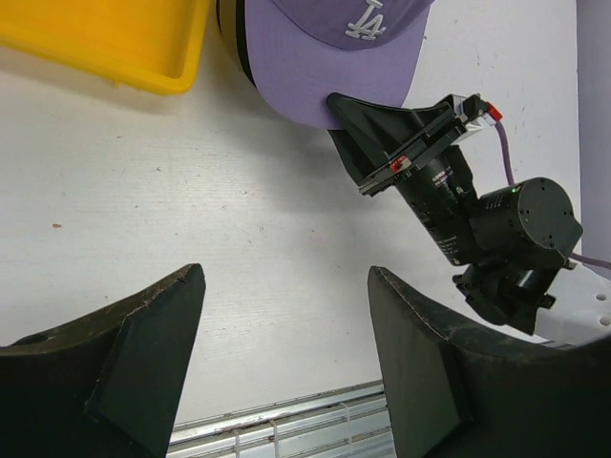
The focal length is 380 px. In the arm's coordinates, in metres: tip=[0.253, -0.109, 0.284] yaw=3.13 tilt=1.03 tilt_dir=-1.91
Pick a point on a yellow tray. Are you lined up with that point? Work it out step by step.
Yellow tray: at (140, 43)
Where the gripper would land, going straight down: (173, 262)
Gap right in the picture ≈ -0.040 m
Gap up in the picture ≈ 0.222 m
Picture right, in the arm's axes = (cos(yaw), sin(yaw)) = (cos(3.13), sin(3.13)) = (-1.000, 0.012)
Picture up, in the arm's axes = (-sin(yaw), cos(yaw)) = (-0.012, -1.000)
Move = gap right × picture right + gap up × picture up = -0.040 × (-1.000, 0.012) + 0.222 × (-0.012, -1.000) = (0.037, -0.222) m
New position = tip + move = (0.253, -0.109) + (0.037, -0.222) = (0.290, -0.331) m
Length of the move = √(0.037² + (-0.222)²) = 0.225 m
Lined up (within 0.02 m)? 0.225 ≥ 0.02, so no
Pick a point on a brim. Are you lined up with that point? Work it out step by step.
Brim: at (298, 69)
Where the gripper would land, going straight down: (173, 262)
Gap right in the picture ≈ 0.080 m
Gap up in the picture ≈ 0.170 m
Picture right, in the arm's axes = (cos(yaw), sin(yaw)) = (cos(3.13), sin(3.13)) = (-1.000, 0.012)
Picture up, in the arm's axes = (-sin(yaw), cos(yaw)) = (-0.012, -1.000)
Move = gap right × picture right + gap up × picture up = 0.080 × (-1.000, 0.012) + 0.170 × (-0.012, -1.000) = (-0.082, -0.169) m
New position = tip + move = (0.253, -0.109) + (-0.082, -0.169) = (0.171, -0.278) m
Length of the move = √((-0.082)² + (-0.169)²) = 0.188 m
Lined up (within 0.02 m)? 0.188 ≥ 0.02, so no
